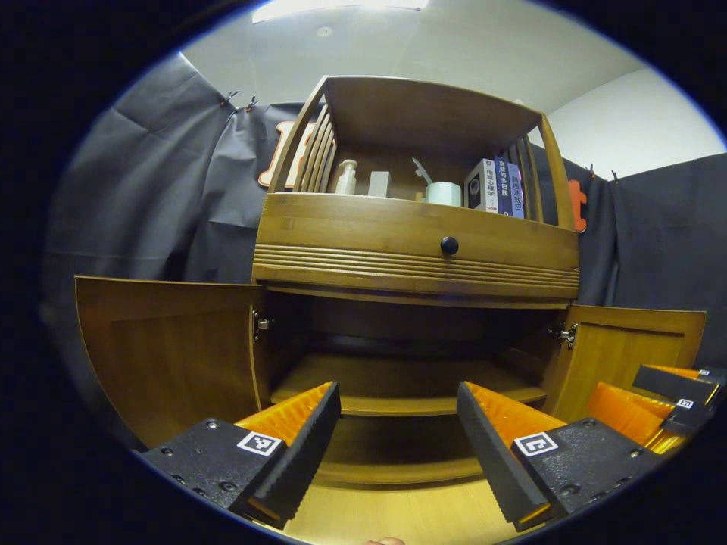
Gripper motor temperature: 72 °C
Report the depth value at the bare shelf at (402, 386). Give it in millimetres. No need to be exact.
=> Somewhere near 411mm.
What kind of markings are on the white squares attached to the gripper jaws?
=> They have black-and-white blocky patterns, like printed square marker tags.
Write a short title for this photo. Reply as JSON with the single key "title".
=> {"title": "Gripper Facing an Open Wooden Cabinet"}
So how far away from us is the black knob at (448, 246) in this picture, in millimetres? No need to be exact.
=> 302mm or so.
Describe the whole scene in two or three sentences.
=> A wooden cabinet stands in front of dark cloth hangings, with its two lower doors open and its lower shelves looking empty. Some books, a pale green container and a few other small items sit in the open space at the top. Black and orange gripper jaws reach in from the bottom of the view.
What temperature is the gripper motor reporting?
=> The gripper motor is reporting 72 °C.
